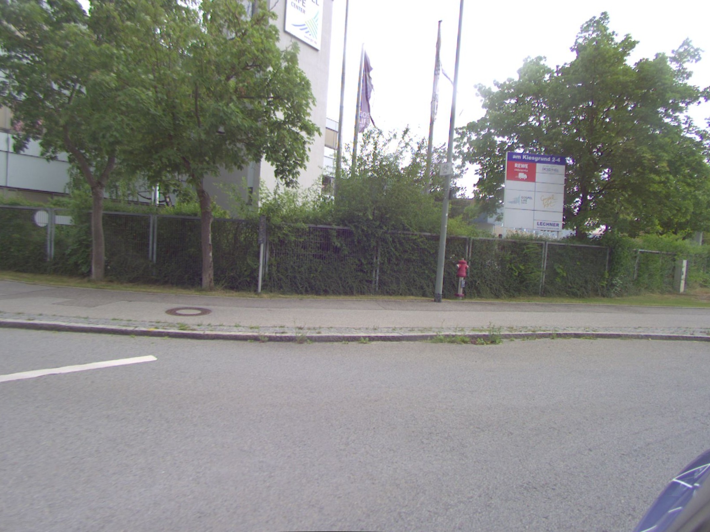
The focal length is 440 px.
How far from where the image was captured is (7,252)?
37.3 ft

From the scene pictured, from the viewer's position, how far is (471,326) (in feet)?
26.7

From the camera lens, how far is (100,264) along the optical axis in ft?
33.4

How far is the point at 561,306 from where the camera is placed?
36.9 feet

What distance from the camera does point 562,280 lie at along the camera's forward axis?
14313 mm

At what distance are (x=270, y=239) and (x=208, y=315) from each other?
327 centimetres

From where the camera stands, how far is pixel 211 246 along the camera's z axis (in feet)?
32.4

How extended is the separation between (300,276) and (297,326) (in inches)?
145

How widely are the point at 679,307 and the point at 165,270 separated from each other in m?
13.6

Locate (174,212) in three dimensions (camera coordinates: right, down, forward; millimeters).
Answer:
(-4487, -1291, 10729)

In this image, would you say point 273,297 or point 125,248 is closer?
point 273,297

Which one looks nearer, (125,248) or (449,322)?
(449,322)

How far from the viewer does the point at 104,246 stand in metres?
10.9

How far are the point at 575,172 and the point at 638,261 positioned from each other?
14.5 feet

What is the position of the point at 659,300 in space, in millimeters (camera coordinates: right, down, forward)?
(9807, 1070, 14757)

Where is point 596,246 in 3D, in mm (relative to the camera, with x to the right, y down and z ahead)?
(8019, -639, 15082)

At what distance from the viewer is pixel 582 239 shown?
48.9ft

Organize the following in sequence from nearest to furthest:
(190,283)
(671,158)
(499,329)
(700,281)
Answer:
(499,329) → (190,283) → (671,158) → (700,281)

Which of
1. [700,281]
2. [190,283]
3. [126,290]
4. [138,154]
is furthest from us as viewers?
[700,281]

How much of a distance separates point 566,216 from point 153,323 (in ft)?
43.3

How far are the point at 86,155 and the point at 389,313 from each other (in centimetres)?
817

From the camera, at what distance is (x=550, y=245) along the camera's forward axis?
557 inches
